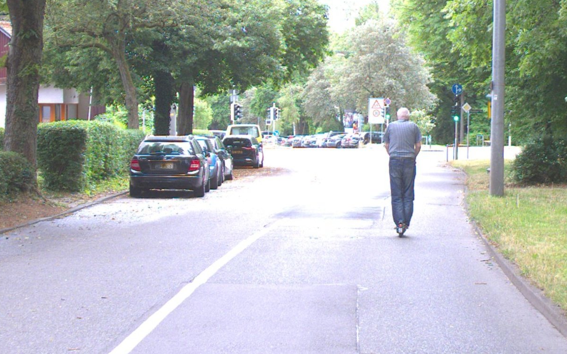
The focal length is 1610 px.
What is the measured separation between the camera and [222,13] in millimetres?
51101

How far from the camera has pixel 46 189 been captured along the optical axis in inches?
1201

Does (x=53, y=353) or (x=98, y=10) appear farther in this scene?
(x=98, y=10)

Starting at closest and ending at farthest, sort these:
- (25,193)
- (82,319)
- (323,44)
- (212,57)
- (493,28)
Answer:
(82,319) → (25,193) → (493,28) → (212,57) → (323,44)

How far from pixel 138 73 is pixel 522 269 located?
34.8 metres

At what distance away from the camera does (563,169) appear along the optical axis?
45.7m

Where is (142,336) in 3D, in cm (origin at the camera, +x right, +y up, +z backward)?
(-107, -120, -1229)

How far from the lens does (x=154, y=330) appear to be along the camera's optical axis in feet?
41.3

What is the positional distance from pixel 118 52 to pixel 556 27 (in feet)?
76.9

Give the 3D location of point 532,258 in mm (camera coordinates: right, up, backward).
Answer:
(2811, -916, -18155)

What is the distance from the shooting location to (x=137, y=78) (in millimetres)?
51360

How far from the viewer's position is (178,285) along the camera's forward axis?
1592 cm

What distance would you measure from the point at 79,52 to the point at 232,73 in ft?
19.0

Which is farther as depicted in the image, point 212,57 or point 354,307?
point 212,57

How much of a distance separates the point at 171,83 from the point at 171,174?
2231 cm

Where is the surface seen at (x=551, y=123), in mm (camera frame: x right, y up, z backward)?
(8539, 1693, -51176)

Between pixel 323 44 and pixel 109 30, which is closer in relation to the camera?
pixel 109 30

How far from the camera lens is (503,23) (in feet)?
132

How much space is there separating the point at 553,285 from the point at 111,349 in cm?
522

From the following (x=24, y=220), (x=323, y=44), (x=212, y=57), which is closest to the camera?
(x=24, y=220)

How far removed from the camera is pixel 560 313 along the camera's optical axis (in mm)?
13462

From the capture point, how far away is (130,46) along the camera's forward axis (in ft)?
169

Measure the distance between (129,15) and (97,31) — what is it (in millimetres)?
1210
